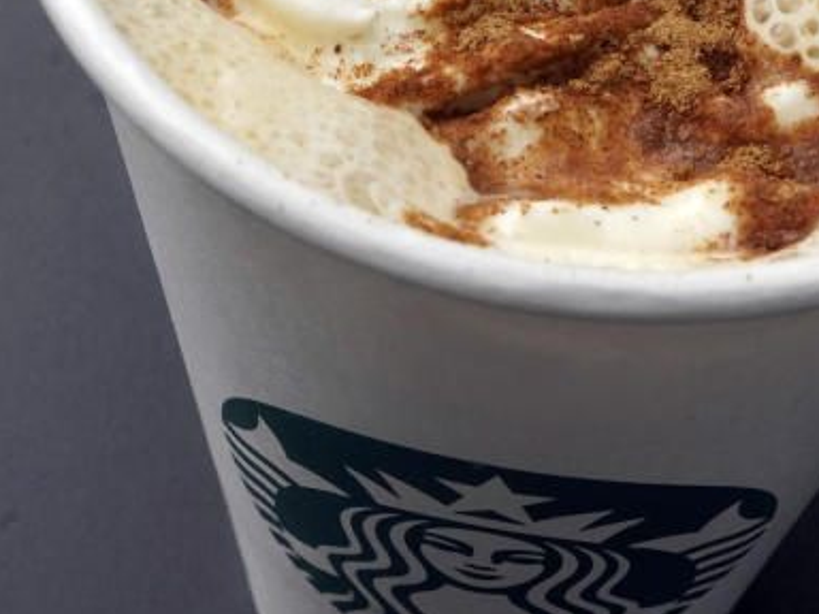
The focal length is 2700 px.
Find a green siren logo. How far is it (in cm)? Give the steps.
Pixel: (485, 540)
Opposite edges: (246, 489), (715, 583)
Size in pixels = sqrt((715 - 246)**2 + (583 - 489)**2) = 478 px
Actual size ~ 4.1 cm
Depth = focal length * actual size / size in pixels = 2700 * 4.1 / 478 = 23.2 cm
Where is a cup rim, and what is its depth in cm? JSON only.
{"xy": [502, 267], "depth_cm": 18.7}
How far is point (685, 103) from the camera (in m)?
0.214
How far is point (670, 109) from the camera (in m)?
0.214
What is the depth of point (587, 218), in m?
0.203
